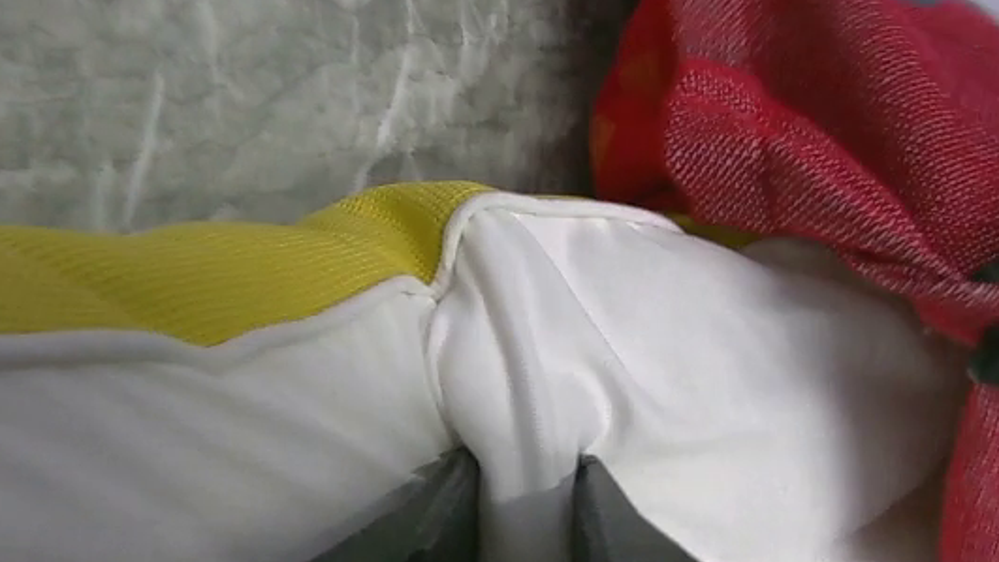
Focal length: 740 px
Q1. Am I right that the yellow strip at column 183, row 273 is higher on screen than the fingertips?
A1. yes

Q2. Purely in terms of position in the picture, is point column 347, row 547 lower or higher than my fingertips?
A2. lower

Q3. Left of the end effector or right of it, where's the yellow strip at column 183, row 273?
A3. left

